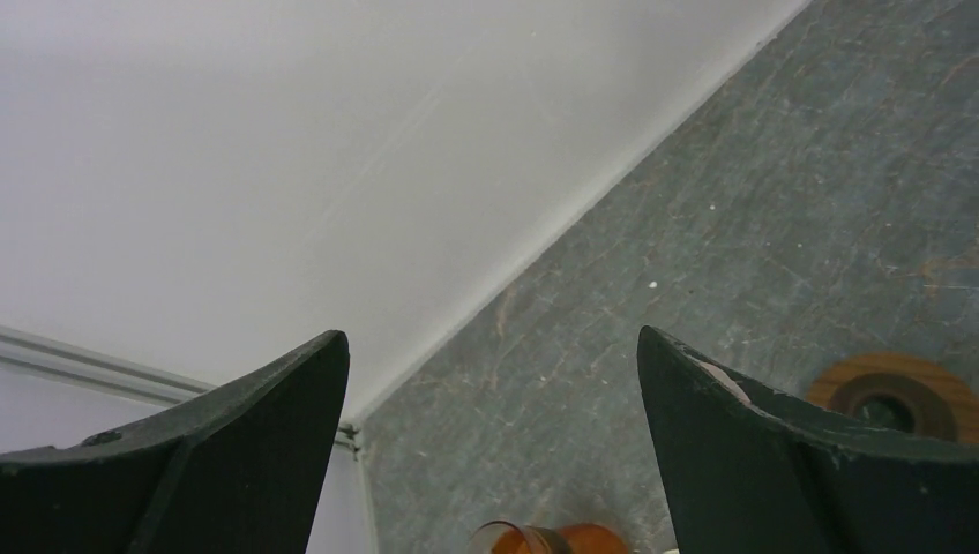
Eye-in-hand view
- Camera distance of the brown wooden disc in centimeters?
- about 34.5 centimeters
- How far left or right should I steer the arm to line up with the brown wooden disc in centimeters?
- 26.9 centimeters right
